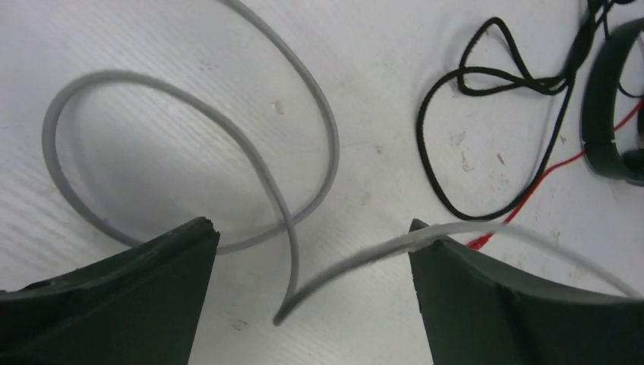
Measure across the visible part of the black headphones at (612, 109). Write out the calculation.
Physical span ≈ 14.0 cm
Edge pixels: (612, 33), (612, 178)
Apparent span = 178 - 33 = 145 px
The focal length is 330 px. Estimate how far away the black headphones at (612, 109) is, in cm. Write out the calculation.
Depth = focal length · physical span / apparent span = 330 · 14.0 / 145 = 31.9 cm
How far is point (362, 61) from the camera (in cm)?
19.6
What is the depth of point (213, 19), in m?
0.156
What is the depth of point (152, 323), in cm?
9.5
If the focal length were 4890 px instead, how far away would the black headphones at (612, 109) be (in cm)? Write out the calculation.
Depth = focal length · physical span / apparent span = 4890 · 14.0 / 145 = 472.1 cm
